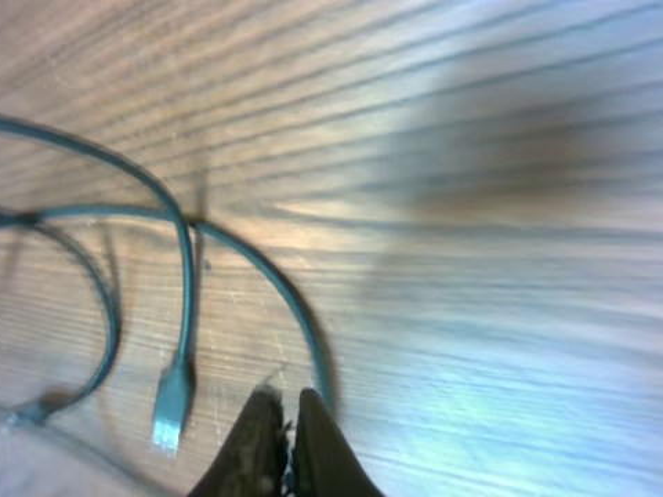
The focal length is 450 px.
The remaining forward travel before the fingers are even with the metal-tipped plug at (176, 394) is 2.8 inches.
In the photo, the metal-tipped plug at (176, 394) is found to the left of the gripper.
